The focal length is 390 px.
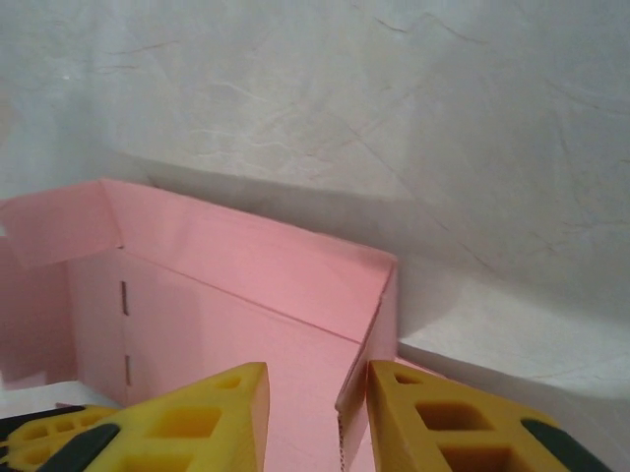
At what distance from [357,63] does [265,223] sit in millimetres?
63

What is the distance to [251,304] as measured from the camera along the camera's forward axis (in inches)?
6.24

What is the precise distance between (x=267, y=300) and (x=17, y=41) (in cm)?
21.2

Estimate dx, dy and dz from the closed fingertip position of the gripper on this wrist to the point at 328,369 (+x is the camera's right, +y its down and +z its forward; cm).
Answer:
(0.5, 1.4, 5.1)

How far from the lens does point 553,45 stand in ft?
0.304

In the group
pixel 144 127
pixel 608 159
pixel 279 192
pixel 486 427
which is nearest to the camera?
pixel 486 427

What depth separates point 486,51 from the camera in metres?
0.100

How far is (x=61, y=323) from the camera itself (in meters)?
0.233

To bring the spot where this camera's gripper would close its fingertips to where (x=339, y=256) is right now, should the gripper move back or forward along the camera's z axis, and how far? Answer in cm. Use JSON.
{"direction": "forward", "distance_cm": 3.8}

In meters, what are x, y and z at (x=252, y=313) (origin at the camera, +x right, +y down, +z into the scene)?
(-0.024, 0.031, 0.159)

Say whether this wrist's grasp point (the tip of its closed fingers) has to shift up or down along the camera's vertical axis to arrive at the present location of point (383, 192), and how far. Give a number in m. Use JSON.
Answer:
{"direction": "up", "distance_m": 0.049}

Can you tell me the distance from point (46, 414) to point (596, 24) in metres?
0.266

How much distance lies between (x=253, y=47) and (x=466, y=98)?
7.7 centimetres

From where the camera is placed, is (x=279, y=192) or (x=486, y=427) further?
(x=279, y=192)

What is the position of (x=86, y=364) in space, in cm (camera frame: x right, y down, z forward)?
(-14.2, 8.1, 24.3)

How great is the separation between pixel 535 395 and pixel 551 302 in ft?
0.093

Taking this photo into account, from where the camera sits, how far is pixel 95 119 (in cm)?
19.2

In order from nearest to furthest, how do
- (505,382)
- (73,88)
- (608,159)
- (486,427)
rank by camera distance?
(486,427)
(608,159)
(505,382)
(73,88)

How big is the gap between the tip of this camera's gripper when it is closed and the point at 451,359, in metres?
0.050

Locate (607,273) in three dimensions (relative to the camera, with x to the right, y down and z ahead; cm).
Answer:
(7.4, 0.9, 9.5)

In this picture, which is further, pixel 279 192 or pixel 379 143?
pixel 279 192

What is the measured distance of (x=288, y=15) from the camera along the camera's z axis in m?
0.127

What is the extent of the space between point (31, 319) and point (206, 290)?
0.415 ft

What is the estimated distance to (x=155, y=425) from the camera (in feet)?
0.215

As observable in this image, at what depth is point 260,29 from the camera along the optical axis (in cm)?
13.4

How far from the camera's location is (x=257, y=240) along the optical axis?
148mm

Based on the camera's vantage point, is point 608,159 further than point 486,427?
Yes
